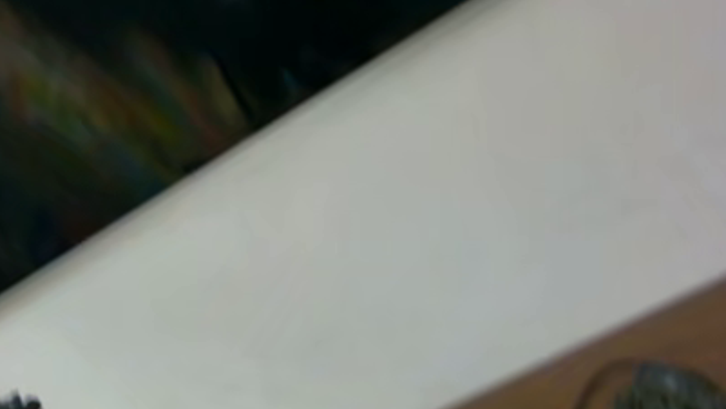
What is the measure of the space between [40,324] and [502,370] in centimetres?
55.0

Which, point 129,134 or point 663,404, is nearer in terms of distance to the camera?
point 663,404

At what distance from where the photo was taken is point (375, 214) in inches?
25.39

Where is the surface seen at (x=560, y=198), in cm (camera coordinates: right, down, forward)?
(20.6, -0.6, 64.1)

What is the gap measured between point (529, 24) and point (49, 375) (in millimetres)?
684

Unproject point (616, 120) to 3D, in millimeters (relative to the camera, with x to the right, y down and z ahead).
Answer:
(257, -86, 627)

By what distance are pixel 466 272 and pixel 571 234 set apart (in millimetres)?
117

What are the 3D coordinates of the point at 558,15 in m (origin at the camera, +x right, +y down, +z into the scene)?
(0.194, -0.189, 0.611)

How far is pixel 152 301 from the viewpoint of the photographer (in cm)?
66.8

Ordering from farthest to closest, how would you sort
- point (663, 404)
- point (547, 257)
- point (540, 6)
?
point (547, 257)
point (540, 6)
point (663, 404)

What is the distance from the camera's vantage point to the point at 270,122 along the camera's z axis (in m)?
0.649

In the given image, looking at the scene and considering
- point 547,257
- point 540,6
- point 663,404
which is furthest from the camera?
point 547,257

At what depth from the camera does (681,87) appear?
62.1cm

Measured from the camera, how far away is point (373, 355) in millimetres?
673

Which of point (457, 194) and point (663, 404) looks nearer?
point (663, 404)

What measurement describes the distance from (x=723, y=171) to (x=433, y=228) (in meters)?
0.298

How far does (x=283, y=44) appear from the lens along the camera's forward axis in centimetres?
63.3

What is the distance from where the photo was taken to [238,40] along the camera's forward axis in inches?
25.07

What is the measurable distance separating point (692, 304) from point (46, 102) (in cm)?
74.6

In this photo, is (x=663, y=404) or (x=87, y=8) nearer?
(x=663, y=404)

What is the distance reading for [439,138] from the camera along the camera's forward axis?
0.631m

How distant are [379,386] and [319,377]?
0.070 meters

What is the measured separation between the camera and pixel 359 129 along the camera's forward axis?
2.068ft
